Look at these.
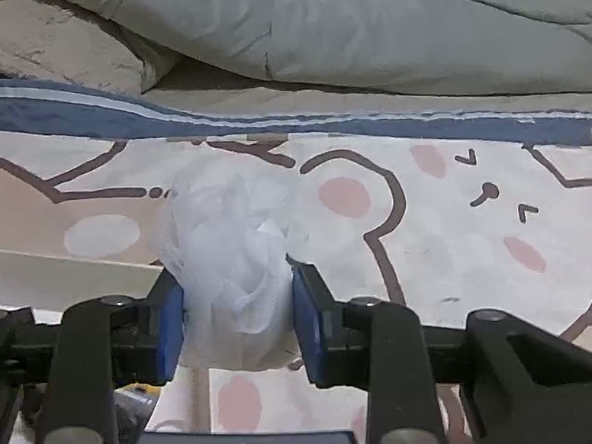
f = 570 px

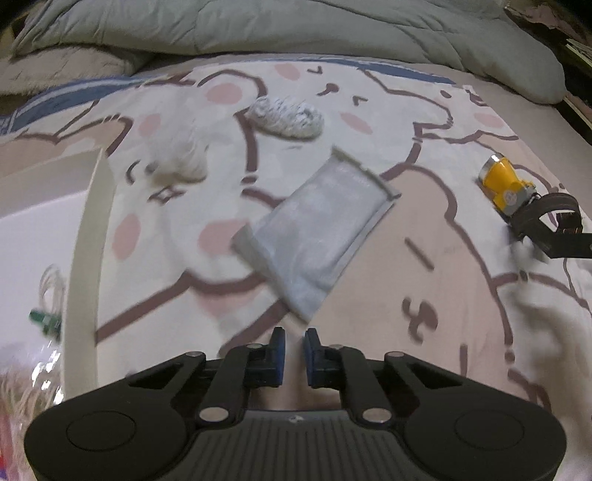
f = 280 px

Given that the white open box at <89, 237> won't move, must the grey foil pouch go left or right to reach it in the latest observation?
left
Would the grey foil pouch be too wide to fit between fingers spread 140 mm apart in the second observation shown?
No.
